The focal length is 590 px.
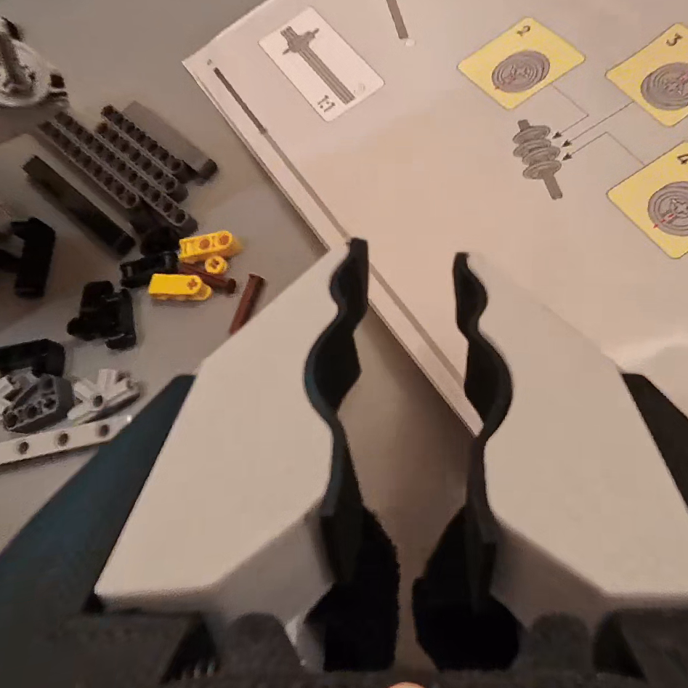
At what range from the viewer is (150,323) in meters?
0.24

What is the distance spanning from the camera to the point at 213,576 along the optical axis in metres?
0.07

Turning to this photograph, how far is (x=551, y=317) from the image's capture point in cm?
10.4

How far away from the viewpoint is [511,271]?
0.608 feet

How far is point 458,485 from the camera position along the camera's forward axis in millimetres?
186

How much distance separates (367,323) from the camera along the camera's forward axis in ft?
0.69

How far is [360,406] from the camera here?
0.20 m

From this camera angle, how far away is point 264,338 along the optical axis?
105mm

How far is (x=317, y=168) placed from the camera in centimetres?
22.7
